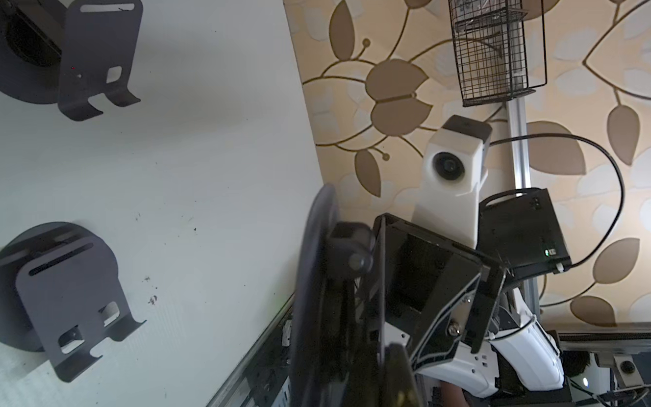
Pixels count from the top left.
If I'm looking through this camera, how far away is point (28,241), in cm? 27.9
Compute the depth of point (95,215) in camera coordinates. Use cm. 31.9
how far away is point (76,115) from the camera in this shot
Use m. 0.272
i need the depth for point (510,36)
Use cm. 52.2
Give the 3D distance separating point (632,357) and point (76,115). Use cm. 98.4
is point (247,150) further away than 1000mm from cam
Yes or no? No
